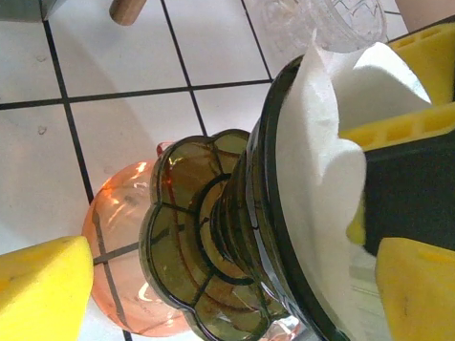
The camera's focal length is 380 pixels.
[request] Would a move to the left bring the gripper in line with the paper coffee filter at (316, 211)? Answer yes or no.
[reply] no
